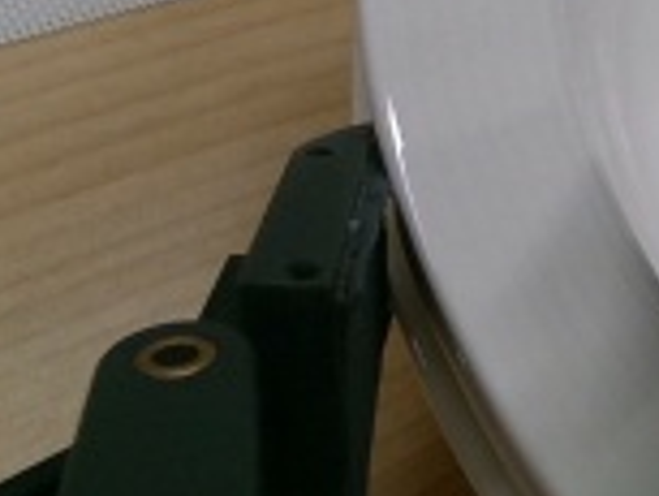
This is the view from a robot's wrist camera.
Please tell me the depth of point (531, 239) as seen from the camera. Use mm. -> 89 mm
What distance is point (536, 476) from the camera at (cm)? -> 8.0 cm
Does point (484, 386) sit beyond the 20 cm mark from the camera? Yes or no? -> no
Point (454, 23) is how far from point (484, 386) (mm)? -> 37 mm
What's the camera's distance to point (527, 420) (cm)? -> 8.1 cm
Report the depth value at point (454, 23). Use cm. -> 9.5 cm
